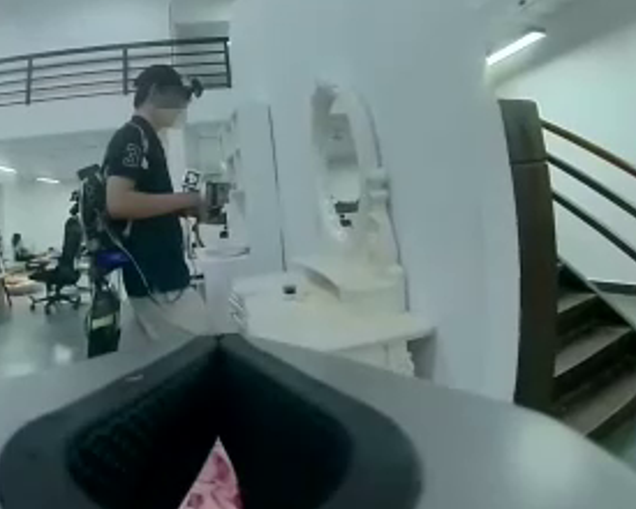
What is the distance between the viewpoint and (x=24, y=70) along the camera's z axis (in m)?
3.525

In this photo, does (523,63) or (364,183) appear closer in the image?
(364,183)

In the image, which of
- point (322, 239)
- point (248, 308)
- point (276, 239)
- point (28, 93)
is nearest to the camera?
point (248, 308)

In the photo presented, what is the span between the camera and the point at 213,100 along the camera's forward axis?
14.345ft

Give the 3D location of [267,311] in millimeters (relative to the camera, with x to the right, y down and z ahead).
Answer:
(-167, 195, 1208)

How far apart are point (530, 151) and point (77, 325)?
4.192m

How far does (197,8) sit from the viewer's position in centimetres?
497.8

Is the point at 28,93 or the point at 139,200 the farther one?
the point at 28,93

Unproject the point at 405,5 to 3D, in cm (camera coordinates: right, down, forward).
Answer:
(29.0, -68.4, 85.5)

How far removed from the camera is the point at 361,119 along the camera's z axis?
1131mm

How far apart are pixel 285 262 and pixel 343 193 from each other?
115.4cm

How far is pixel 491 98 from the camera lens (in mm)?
755

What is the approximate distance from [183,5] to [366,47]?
5753 mm

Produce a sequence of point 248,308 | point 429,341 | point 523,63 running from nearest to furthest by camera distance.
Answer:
1. point 429,341
2. point 248,308
3. point 523,63

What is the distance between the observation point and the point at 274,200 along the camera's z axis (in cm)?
255.8

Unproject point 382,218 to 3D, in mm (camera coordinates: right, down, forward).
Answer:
(205, -108, 1127)

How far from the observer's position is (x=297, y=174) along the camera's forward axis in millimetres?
2150

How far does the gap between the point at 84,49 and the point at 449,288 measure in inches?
217.37

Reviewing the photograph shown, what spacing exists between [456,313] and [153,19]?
5.609m

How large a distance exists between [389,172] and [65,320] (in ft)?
13.318

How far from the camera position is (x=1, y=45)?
10.904ft

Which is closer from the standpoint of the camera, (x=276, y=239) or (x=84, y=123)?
(x=276, y=239)

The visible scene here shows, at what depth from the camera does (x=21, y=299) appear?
4051 mm
